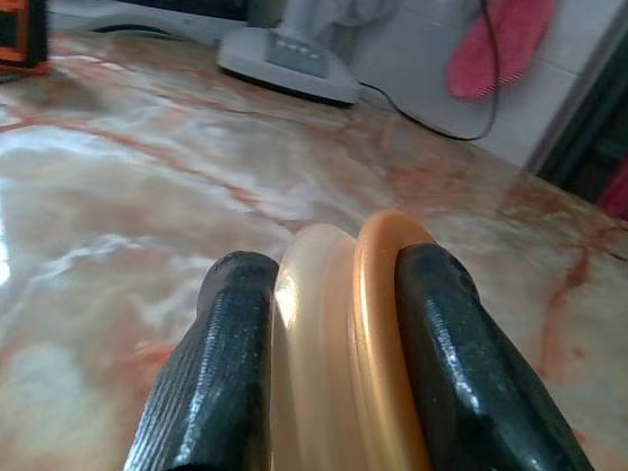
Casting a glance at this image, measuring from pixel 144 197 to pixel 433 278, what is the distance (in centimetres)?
29.4

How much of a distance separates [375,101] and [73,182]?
0.614 meters

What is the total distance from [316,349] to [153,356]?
16.9 centimetres

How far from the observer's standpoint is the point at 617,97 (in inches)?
32.35

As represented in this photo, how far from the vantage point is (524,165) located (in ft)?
2.809

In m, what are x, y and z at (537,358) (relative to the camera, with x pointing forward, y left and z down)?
(0.316, -0.154, 0.085)

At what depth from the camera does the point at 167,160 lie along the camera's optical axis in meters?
0.392

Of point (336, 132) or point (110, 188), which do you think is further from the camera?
point (336, 132)

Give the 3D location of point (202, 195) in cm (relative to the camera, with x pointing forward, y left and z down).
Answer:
(36.1, 8.8, -3.1)

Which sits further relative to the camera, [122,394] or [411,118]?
[411,118]

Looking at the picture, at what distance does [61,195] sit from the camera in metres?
0.303

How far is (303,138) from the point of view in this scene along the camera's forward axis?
544 millimetres

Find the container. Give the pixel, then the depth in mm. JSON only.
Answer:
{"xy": [337, 360], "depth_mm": 73}

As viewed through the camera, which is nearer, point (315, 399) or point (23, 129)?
point (315, 399)

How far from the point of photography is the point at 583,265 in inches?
19.24

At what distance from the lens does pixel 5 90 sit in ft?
1.345

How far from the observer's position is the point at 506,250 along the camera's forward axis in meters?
0.458

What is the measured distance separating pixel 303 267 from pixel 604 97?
938mm
